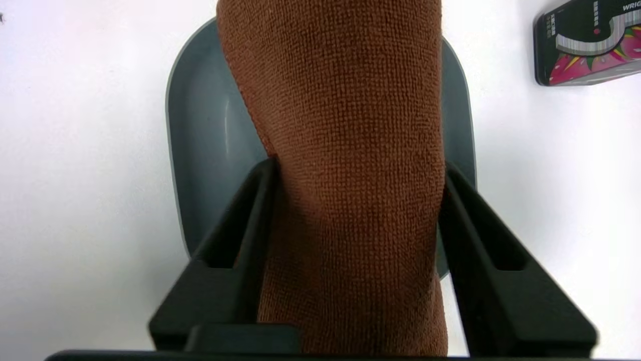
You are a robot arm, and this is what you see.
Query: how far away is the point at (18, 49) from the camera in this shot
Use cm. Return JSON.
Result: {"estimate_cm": 13.8}
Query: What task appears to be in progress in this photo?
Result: The gripper appears to be picking up a brown cloth from a dish or placing it there.
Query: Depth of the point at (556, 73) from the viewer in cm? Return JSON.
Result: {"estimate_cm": 18.7}
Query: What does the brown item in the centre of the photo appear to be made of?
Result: It appears to be made of a soft, towel-like fabric.
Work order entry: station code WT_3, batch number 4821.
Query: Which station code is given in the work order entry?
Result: WT_3
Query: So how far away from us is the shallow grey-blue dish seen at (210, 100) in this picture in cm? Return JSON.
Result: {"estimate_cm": 14.8}
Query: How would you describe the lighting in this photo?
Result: Bright and fairly even.
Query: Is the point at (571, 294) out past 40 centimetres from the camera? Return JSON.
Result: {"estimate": false}
